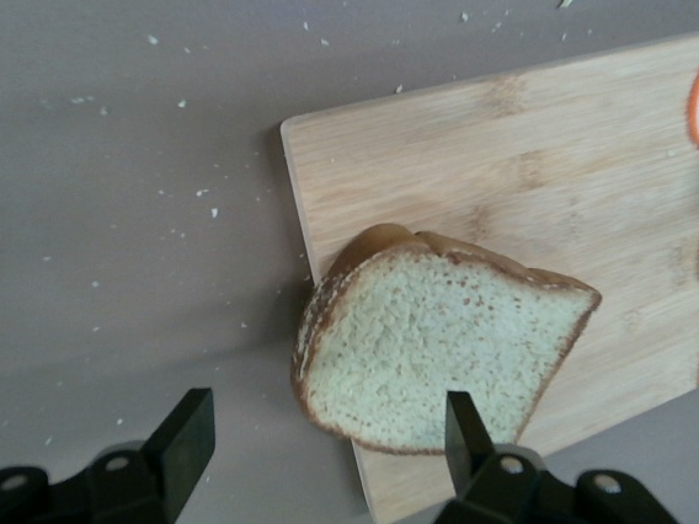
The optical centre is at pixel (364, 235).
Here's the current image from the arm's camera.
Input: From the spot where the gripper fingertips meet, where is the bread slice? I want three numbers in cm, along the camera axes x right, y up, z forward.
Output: (3.3, 2.4, 4.8)
